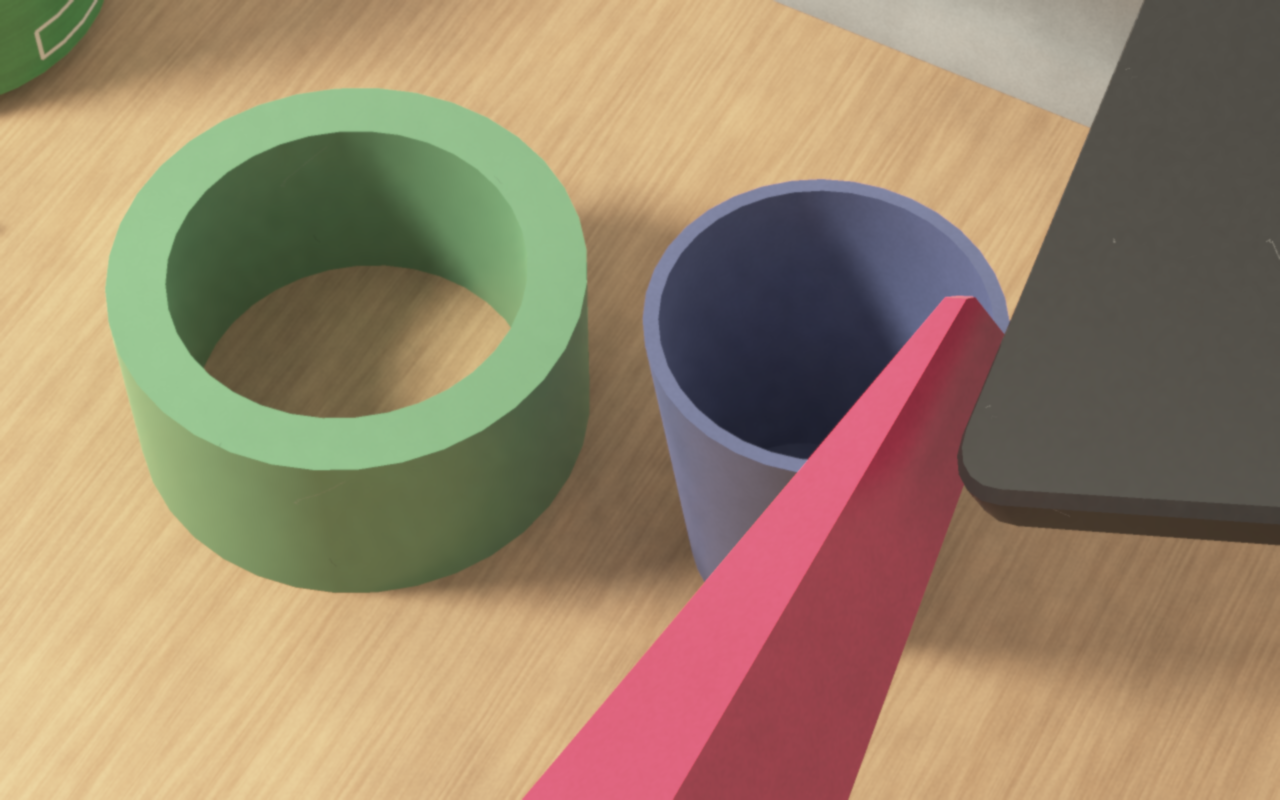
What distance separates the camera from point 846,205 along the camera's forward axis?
0.554 meters

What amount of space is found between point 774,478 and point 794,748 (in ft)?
0.560

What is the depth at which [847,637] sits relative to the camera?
0.357 meters

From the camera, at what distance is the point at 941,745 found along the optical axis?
0.569 metres

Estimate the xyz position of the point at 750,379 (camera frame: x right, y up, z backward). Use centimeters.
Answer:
(2.4, 0.4, -58.8)

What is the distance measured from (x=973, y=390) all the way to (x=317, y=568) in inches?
9.48

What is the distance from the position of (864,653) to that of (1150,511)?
0.045 meters

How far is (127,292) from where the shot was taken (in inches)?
22.66

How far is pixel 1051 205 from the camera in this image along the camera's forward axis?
0.651 meters

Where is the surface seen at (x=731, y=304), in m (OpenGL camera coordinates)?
(0.019, 0.020, -0.568)

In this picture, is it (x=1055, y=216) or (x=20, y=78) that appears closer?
(x=1055, y=216)

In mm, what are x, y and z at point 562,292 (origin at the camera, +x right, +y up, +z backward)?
(-16, 22, -576)

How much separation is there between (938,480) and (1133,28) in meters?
0.072

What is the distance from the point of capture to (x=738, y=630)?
13.73 inches

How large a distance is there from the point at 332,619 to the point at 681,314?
103mm

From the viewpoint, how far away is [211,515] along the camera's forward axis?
1.906 ft

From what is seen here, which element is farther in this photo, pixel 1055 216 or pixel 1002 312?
pixel 1002 312

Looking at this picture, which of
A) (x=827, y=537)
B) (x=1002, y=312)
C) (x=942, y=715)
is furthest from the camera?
(x=942, y=715)

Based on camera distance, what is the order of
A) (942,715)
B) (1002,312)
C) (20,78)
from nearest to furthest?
1. (1002,312)
2. (942,715)
3. (20,78)

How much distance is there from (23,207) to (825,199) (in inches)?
8.13

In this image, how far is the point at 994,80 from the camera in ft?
2.347

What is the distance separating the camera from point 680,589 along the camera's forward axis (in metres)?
0.591
